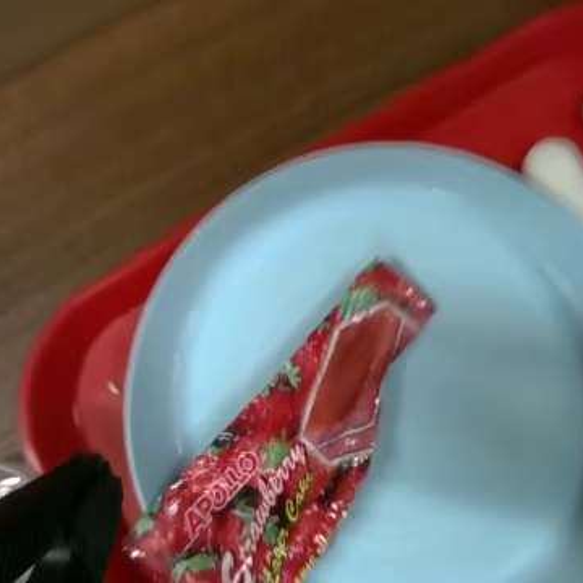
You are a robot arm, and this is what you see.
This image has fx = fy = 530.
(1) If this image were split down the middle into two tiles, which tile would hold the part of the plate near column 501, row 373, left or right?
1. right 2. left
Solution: 1. right
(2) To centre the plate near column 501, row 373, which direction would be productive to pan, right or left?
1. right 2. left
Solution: 1. right
